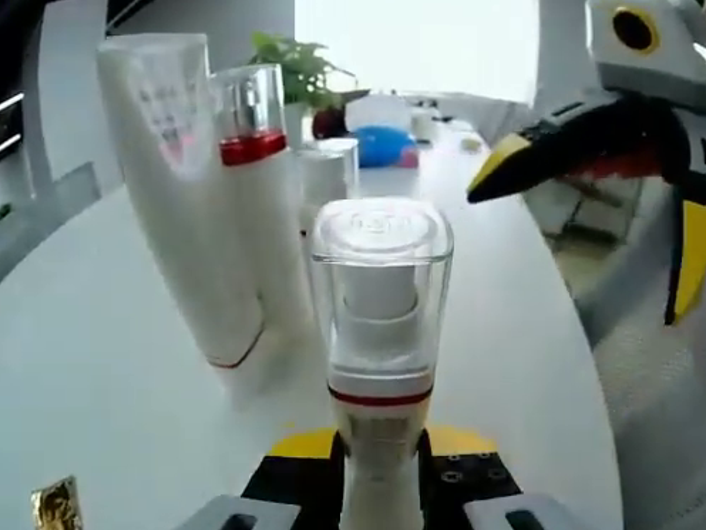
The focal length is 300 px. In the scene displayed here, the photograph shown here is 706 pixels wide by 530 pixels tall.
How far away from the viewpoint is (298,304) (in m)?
0.181

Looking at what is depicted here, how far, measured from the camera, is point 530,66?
148.6 centimetres

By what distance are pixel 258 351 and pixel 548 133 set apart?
0.202 metres

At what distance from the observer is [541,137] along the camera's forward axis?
5.28 inches

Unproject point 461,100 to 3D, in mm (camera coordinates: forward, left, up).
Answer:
(1791, -732, 1173)

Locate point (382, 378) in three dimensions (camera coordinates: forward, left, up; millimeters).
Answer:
(62, -6, -24)

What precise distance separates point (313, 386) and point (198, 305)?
0.085m

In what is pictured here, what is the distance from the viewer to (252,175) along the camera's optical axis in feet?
0.431

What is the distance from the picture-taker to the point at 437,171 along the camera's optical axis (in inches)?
20.05

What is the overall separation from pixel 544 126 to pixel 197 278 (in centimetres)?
19.6

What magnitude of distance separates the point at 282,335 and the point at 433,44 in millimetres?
2236

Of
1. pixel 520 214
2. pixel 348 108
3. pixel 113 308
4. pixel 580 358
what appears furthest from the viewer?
pixel 348 108

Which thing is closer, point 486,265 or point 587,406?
point 587,406

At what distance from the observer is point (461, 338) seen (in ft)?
0.620

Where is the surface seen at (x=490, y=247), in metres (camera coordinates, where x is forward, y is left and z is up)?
(0.287, -0.140, 0.021)

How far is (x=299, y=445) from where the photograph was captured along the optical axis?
0.088 metres

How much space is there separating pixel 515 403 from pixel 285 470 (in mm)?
136

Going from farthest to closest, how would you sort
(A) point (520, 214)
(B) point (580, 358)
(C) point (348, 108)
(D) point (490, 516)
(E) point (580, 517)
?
(C) point (348, 108), (A) point (520, 214), (B) point (580, 358), (E) point (580, 517), (D) point (490, 516)

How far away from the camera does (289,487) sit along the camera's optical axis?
0.064 metres

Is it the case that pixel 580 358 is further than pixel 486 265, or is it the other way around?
pixel 486 265

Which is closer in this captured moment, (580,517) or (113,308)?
(580,517)

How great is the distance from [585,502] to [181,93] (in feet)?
0.854

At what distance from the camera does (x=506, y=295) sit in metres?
0.223
